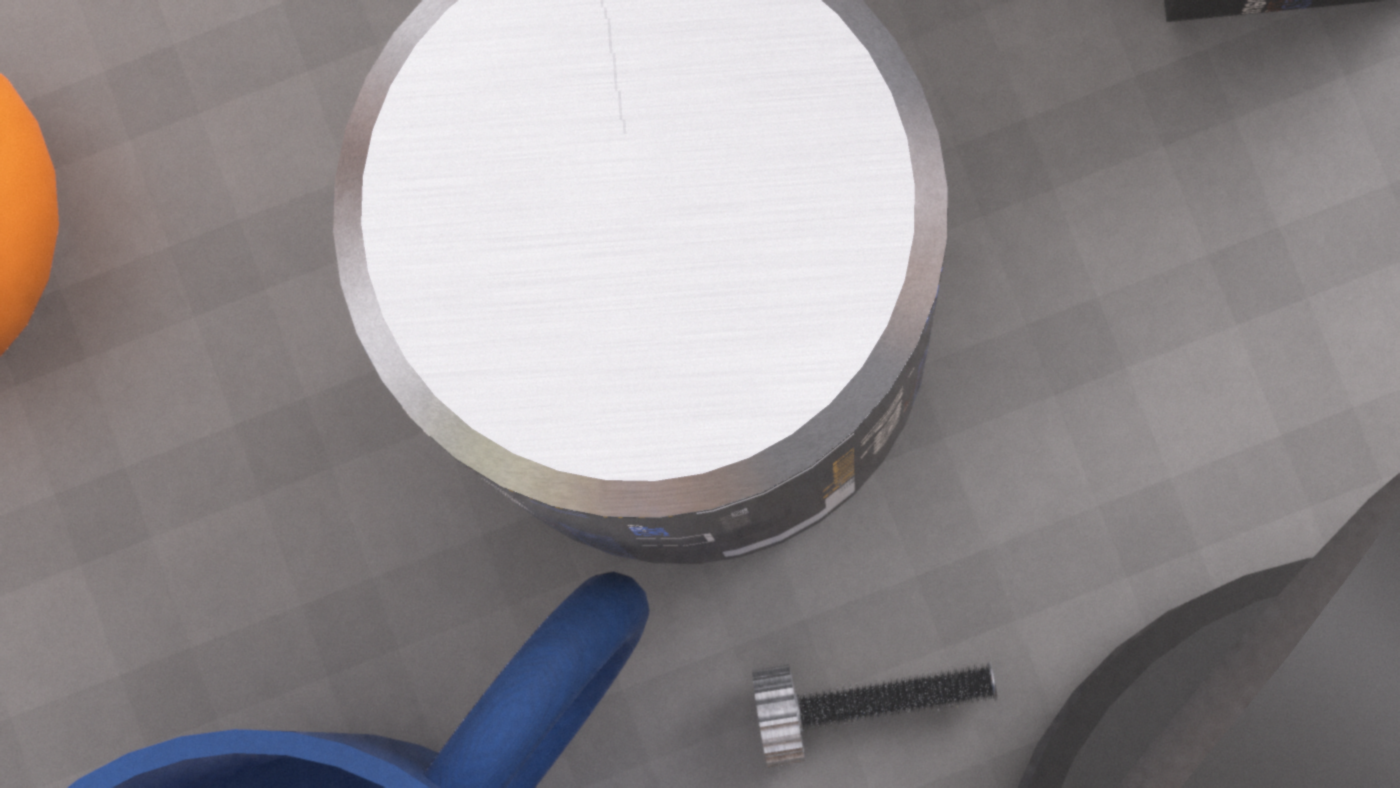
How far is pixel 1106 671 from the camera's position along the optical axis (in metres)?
0.475

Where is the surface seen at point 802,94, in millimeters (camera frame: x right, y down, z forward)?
(12, -36, 406)

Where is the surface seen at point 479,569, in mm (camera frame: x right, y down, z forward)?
(-33, 26, 512)

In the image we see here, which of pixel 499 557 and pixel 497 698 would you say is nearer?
pixel 497 698

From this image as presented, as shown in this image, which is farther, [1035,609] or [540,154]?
[1035,609]

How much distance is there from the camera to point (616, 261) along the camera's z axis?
1.327 ft

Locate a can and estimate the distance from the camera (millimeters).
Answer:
(648,257), 404 millimeters

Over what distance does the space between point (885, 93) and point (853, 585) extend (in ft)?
0.401

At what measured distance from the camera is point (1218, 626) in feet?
1.546

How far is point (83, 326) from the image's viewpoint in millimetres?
518

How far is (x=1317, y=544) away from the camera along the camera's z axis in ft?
1.662

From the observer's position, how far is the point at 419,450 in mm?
514

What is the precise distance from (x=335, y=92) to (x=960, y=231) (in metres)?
0.098

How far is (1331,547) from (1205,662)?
64mm

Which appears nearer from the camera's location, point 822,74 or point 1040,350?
point 822,74

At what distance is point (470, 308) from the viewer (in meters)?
0.405

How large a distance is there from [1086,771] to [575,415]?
0.353ft

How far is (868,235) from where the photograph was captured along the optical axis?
0.403 m
